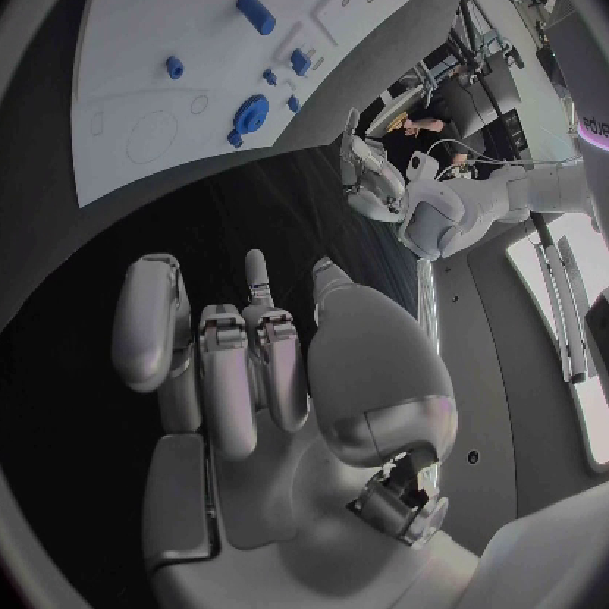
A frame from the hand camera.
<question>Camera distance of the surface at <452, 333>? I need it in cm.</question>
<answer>165.4 centimetres</answer>
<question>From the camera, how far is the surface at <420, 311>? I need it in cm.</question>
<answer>212.4 centimetres</answer>
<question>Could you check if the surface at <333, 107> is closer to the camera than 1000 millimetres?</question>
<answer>yes</answer>
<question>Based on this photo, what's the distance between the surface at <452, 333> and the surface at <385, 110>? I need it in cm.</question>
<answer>179.1 centimetres</answer>
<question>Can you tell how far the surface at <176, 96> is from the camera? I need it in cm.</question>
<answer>12.9 centimetres</answer>
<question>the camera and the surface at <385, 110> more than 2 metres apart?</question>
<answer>no</answer>
